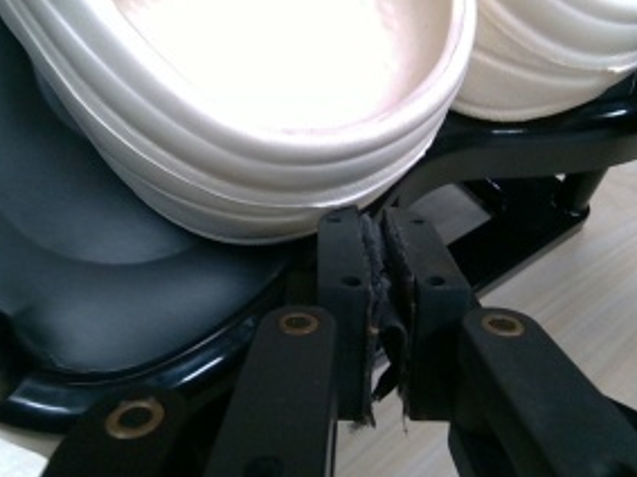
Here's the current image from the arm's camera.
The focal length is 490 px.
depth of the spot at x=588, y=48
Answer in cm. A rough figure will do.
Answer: About 12 centimeters
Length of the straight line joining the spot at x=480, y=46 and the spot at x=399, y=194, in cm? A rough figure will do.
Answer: About 5 centimeters
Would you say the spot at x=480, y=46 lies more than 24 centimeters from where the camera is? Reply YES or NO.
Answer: NO
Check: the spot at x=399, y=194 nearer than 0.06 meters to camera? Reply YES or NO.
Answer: NO
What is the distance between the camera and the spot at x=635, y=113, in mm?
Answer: About 157 millimeters
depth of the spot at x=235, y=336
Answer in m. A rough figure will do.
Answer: About 0.10 meters
